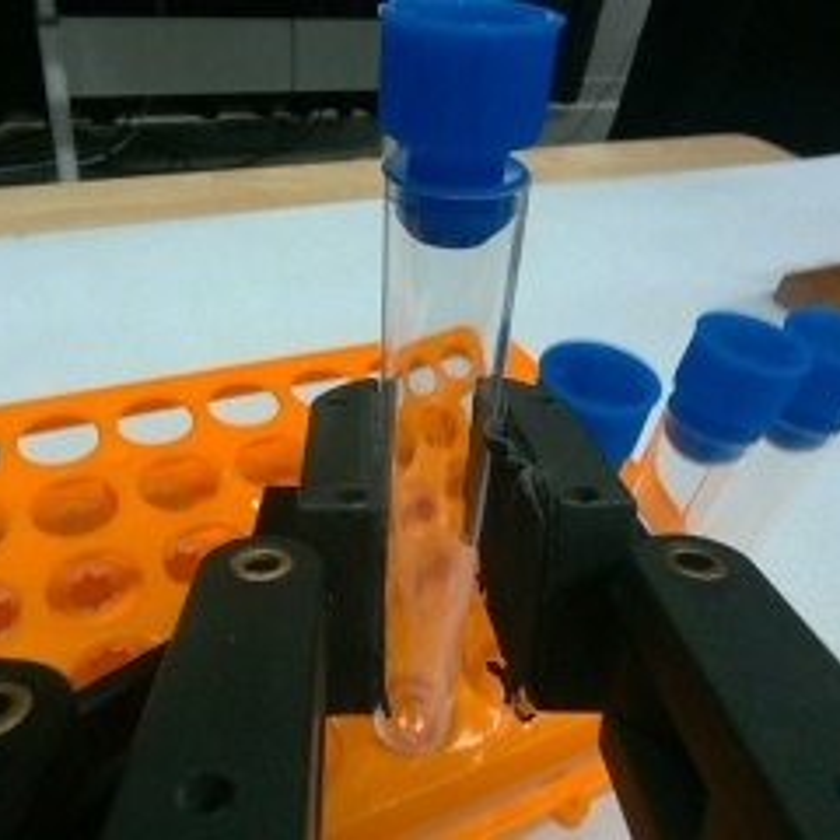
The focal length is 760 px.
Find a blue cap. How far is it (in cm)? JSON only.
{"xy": [743, 365], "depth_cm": 10.4}
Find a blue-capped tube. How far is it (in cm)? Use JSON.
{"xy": [467, 47], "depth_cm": 5.7}
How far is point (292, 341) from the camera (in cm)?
30.4
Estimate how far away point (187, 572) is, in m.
0.159
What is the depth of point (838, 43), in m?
1.121
